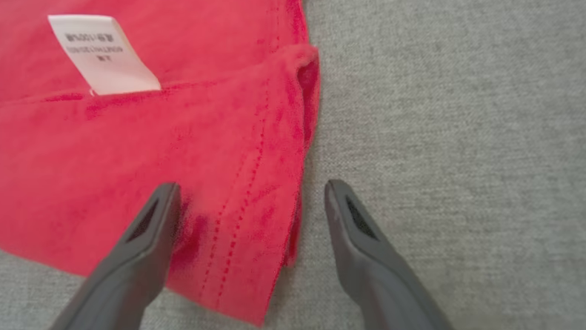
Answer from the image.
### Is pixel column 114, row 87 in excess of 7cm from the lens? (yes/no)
yes

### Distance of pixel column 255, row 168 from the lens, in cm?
around 11.5cm

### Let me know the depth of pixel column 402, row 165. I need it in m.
around 0.109m

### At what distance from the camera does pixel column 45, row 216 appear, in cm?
around 12.4cm

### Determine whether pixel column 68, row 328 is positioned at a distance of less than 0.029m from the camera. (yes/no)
no

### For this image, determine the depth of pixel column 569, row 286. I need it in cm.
around 8.6cm

